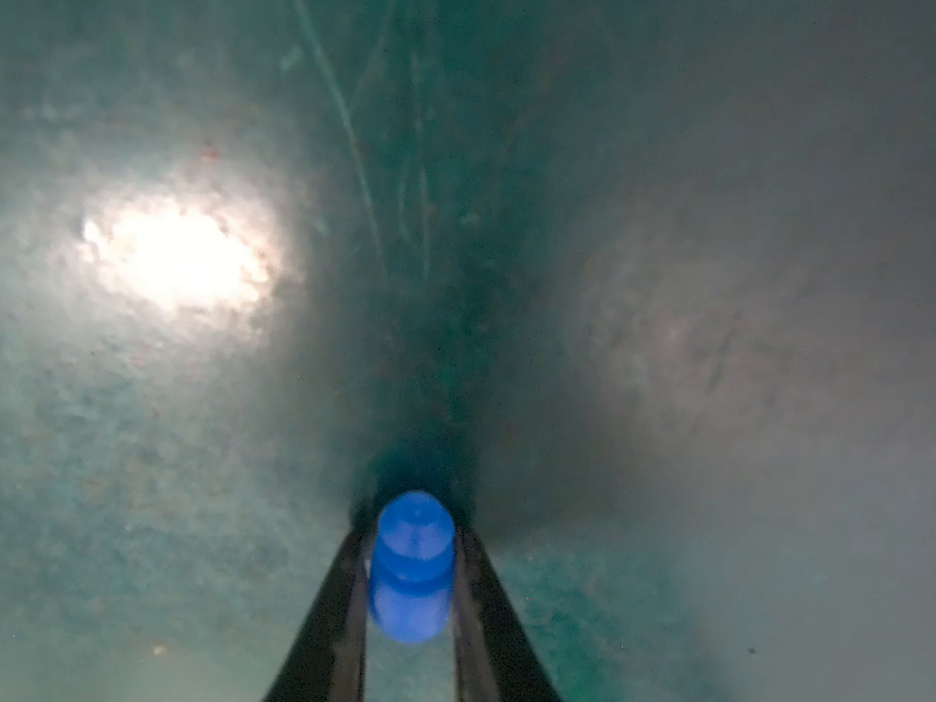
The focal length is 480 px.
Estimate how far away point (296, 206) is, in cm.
6.2
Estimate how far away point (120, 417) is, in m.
0.081
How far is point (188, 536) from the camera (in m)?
0.097
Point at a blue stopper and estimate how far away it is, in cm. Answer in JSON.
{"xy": [412, 550], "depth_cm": 8.1}
